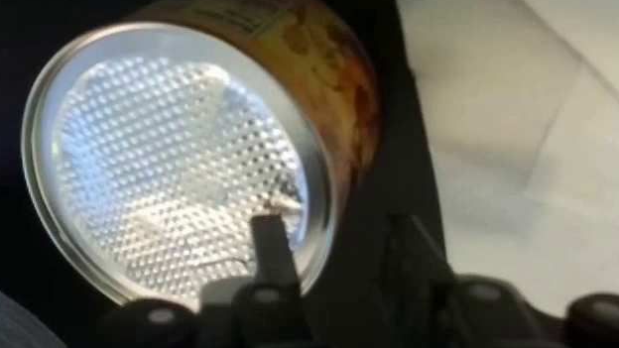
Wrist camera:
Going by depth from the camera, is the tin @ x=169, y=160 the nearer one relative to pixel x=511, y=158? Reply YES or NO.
YES
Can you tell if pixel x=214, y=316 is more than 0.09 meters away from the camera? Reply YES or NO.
YES
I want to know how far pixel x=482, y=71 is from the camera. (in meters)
0.212
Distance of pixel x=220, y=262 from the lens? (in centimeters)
18.2
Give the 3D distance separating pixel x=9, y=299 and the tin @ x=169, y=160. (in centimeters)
10.3
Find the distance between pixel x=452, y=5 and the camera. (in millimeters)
207
